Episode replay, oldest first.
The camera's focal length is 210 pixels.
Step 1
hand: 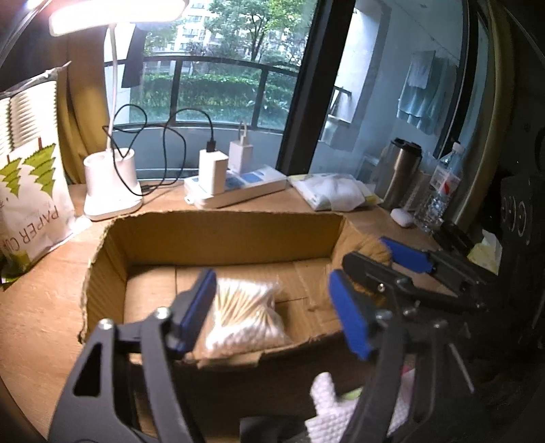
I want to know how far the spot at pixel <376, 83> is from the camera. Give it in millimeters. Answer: 1553mm
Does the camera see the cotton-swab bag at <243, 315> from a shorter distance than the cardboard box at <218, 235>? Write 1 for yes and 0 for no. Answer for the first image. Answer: 1
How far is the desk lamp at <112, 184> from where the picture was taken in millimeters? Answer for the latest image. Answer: 249mm
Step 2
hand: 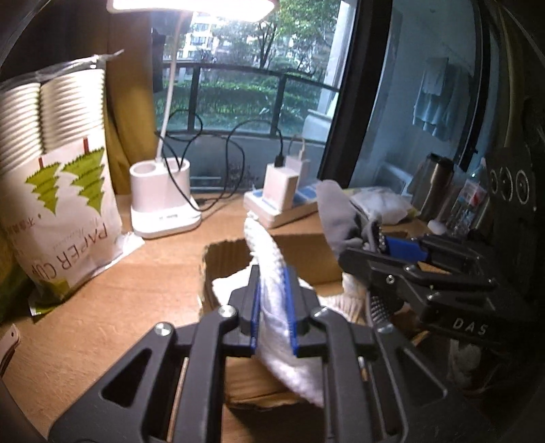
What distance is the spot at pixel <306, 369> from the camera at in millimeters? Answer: 79mm
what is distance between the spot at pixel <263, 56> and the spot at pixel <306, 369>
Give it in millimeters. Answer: 511mm
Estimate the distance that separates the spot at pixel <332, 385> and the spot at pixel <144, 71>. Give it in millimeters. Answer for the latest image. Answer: 343mm
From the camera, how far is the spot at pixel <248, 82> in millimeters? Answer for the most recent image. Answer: 385mm
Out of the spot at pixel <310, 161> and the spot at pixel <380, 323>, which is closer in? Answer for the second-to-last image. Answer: The spot at pixel <380, 323>
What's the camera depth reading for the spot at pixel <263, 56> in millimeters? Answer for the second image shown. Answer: 354mm
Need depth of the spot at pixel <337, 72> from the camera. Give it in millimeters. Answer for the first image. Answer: 409mm
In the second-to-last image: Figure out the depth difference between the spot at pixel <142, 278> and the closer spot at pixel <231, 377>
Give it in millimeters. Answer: 48mm
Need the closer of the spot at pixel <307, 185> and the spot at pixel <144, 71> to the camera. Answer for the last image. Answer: The spot at pixel <144, 71>
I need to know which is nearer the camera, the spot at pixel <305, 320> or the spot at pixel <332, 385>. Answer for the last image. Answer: The spot at pixel <332, 385>
